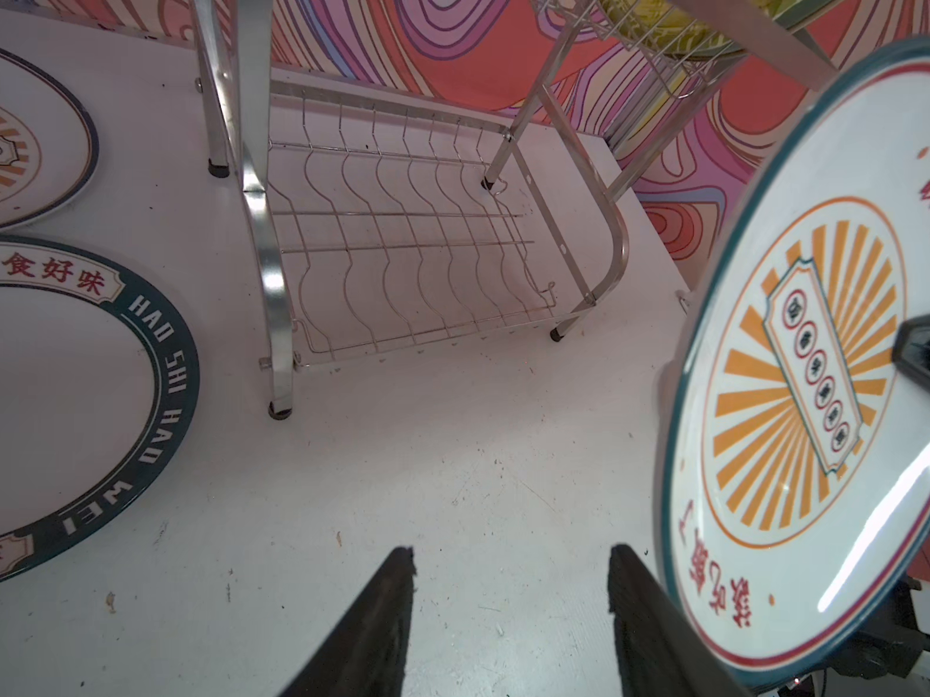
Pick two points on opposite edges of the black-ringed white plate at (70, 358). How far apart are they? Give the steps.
Real span: about 18.3 cm
Edges: (71, 247), (71, 545)
Span in the image = 545 - 247 = 298 px
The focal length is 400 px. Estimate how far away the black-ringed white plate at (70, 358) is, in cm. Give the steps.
Depth = focal length * real span / span in the image = 400 * 18.3 / 298 = 24.6 cm
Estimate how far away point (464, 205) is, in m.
0.519
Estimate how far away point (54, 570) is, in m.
0.222
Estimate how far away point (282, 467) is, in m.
0.297
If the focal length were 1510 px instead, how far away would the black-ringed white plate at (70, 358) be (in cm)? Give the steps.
Depth = focal length * real span / span in the image = 1510 * 18.3 / 298 = 92.7 cm
